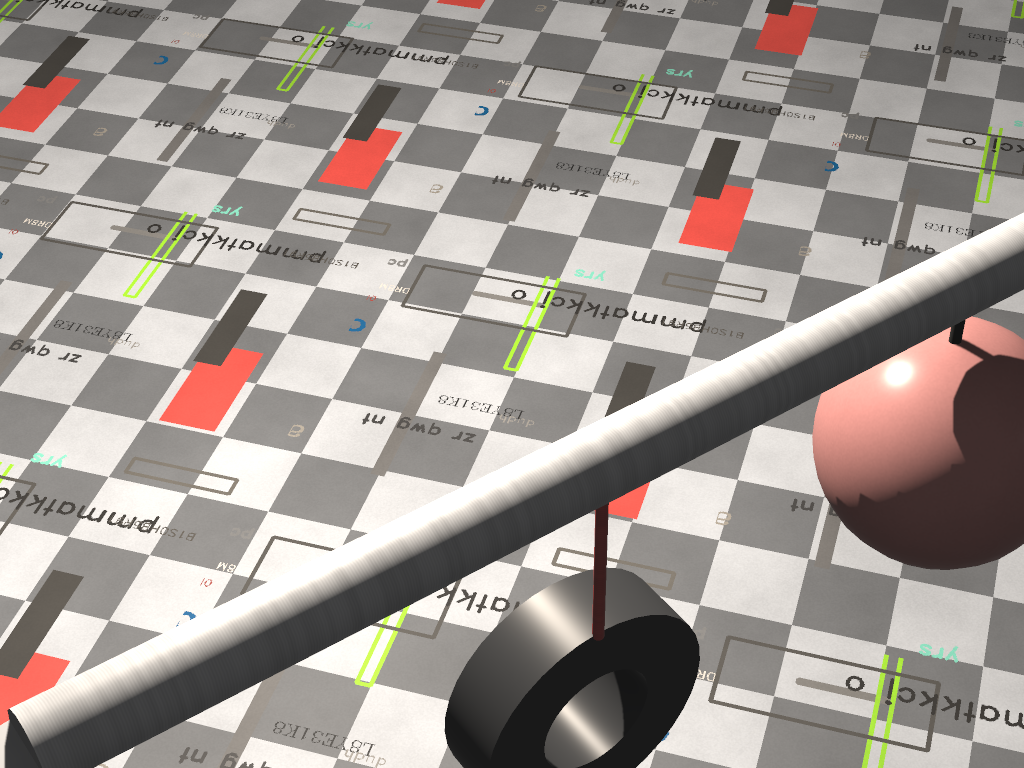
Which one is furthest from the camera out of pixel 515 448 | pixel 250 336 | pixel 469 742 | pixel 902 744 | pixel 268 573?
pixel 250 336

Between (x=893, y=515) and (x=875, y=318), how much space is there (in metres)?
0.060

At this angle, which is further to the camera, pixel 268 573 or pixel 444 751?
pixel 268 573

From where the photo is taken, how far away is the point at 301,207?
0.861 metres

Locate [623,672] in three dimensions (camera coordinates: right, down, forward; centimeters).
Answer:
(2.9, 7.4, 46.9)

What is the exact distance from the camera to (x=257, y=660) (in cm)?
35.1

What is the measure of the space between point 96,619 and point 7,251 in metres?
0.237

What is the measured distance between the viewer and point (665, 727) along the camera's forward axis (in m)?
0.477

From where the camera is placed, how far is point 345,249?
83.6cm

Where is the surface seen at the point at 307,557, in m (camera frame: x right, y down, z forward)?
(-0.077, 0.066, 0.691)

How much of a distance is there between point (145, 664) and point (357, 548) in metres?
0.048

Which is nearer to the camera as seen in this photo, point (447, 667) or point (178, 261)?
point (447, 667)

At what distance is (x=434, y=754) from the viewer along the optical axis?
62.1 centimetres

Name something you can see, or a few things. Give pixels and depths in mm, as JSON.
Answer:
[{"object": "ball", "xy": [930, 450], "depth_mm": 444}]

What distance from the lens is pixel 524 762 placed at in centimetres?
44.6

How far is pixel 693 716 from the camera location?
632 mm

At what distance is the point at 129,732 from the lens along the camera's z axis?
1.116 feet

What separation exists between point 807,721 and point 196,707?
12.99 inches
